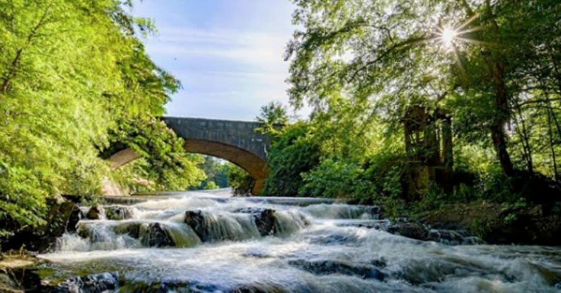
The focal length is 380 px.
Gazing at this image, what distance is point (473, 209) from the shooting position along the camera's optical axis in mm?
6832

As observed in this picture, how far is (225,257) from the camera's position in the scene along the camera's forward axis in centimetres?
461

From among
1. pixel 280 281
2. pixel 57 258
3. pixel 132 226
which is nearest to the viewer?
pixel 280 281

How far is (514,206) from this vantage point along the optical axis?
616cm

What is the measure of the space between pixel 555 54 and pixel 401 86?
9.51 feet

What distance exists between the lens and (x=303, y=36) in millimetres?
7367

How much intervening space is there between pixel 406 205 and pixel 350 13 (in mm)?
4290

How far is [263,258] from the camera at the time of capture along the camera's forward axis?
14.9 ft

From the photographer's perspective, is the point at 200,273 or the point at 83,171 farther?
the point at 83,171

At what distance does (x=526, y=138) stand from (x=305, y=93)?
3.85 m

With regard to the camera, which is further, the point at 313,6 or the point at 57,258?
the point at 313,6

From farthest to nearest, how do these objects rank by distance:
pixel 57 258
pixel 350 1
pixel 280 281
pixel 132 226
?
pixel 350 1, pixel 132 226, pixel 57 258, pixel 280 281

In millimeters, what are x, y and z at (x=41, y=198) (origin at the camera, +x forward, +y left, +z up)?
(3791, 2350, -515)

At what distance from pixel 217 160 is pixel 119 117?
142 feet

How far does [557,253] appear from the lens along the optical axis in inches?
196

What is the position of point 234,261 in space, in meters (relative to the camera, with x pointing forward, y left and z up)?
(4.38, 0.53, -1.30)

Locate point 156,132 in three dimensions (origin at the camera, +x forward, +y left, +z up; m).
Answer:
(10.74, 3.45, 0.39)

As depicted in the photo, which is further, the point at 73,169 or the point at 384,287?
the point at 73,169

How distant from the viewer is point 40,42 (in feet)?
11.6

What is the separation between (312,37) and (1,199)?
213 inches

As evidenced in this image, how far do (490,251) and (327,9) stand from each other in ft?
16.5

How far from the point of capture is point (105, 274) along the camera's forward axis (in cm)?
347

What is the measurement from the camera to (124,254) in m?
4.57
